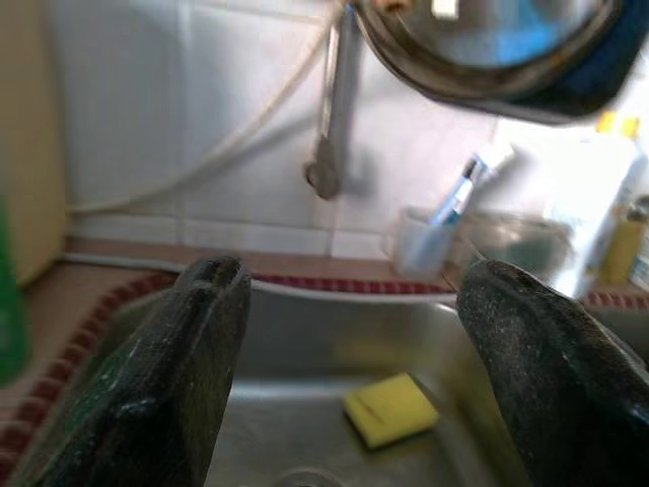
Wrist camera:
What's the grasp width for the yellow sponge? I need it in m.
0.067
How long is the yellow sponge in reality? I need it in m.
0.094
